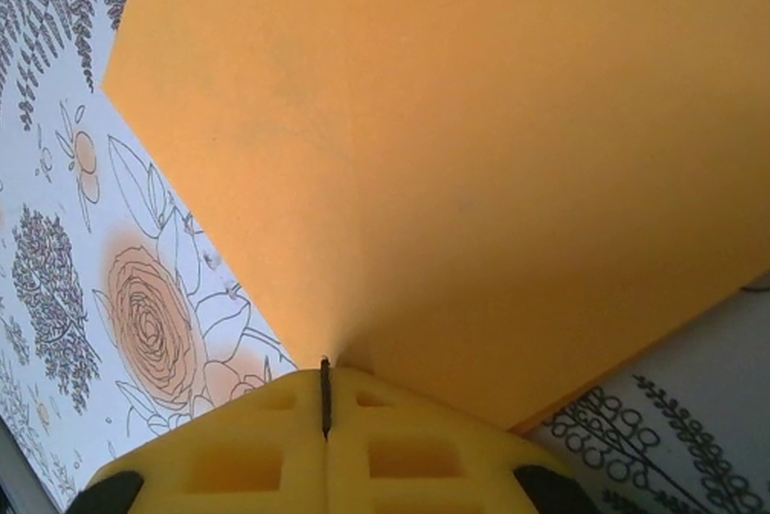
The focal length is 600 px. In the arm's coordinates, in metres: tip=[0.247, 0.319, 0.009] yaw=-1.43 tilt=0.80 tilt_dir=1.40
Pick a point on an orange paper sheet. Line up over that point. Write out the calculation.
Orange paper sheet: at (460, 65)
Going straight down, the gripper lands at: (337, 394)
Gap right in the picture ~ 0.020 m
Gap up in the picture ~ 0.052 m
Picture right, in the arm's axes = (cos(yaw), sin(yaw)) = (cos(-1.43), sin(-1.43)) = (0.140, -0.990)
Picture up, in the arm's axes = (-sin(yaw), cos(yaw)) = (0.990, 0.140)
Move = gap right * picture right + gap up * picture up = 0.020 * (0.140, -0.990) + 0.052 * (0.990, 0.140) = (0.054, -0.013) m
Target = tip + move = (0.247, 0.319) + (0.054, -0.013) = (0.301, 0.306) m
Distance to move = sqrt(0.054**2 + (-0.013)**2) = 0.056 m
Lined up before the move (within 0.02 m)? 0.056 >= 0.02, so no
